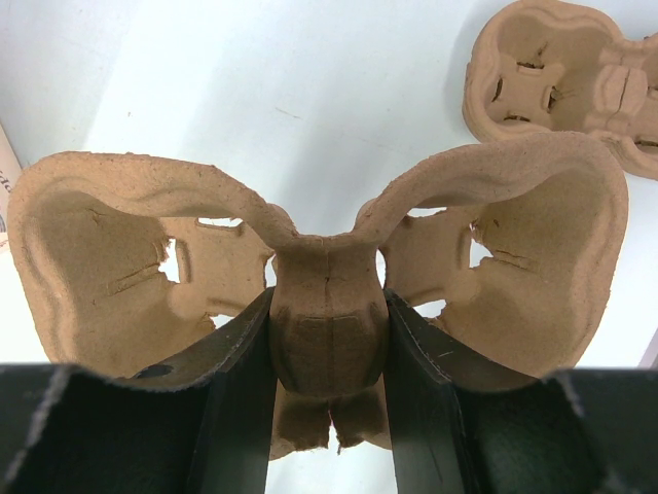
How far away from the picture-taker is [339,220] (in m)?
0.361

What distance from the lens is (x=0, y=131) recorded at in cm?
36.3

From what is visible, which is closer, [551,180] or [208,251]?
[551,180]

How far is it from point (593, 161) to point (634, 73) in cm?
24.5

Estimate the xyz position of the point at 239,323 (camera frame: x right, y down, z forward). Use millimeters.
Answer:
(-25, 19, 106)

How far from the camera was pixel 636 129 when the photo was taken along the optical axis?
322 millimetres

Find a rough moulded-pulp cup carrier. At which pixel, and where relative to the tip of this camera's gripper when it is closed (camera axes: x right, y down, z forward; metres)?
[113,257], offset (-0.080, -0.014, -0.003)

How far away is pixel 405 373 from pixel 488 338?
0.271ft

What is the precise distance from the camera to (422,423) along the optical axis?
75 millimetres

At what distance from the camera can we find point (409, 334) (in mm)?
97

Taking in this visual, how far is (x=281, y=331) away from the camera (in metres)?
0.113

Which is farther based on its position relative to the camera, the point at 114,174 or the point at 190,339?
the point at 190,339

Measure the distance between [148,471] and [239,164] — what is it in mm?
335

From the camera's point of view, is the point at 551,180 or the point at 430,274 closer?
the point at 551,180

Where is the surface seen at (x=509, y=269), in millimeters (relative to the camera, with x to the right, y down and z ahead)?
(69, 7, 157)

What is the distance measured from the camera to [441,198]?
11.5cm

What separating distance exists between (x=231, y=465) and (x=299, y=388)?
0.044 metres

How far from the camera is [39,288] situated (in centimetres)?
12.9
